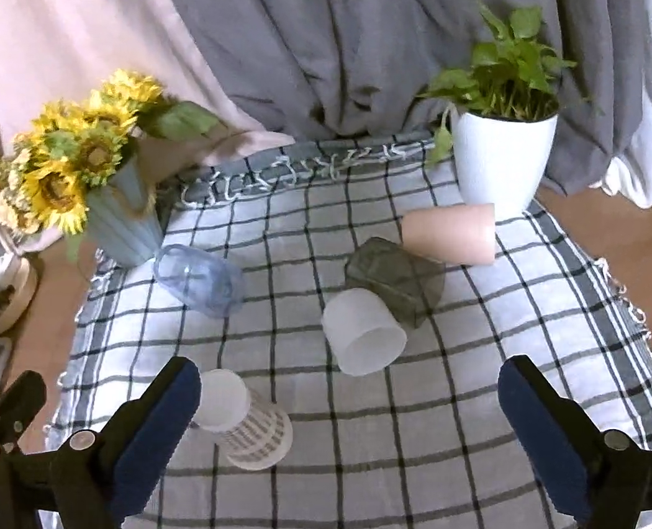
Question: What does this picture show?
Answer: A robot gripper's two fingers reach over a checked cloth scattered with cups, with a pot of leafy greenery and a vase of sunflowers behind them.

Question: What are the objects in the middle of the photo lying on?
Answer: They are lying on a white and grey checked cloth with a fringed edge.

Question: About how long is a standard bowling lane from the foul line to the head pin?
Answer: It is about 18 metres, or 60 feet, long.

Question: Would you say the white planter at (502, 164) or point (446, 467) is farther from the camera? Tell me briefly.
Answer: That's the white planter at (502, 164).

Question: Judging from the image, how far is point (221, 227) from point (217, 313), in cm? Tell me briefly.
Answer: Around 16.4 centimeters, point to point.

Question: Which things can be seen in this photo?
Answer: There are several cups and cup-like containers, a vase of sunflowers, a leafy plant in a white pot, a checked cloth, curtain-like fabric and two gripper fingers.

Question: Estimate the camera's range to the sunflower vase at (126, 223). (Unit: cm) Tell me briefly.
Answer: Around 47.8 centimeters.

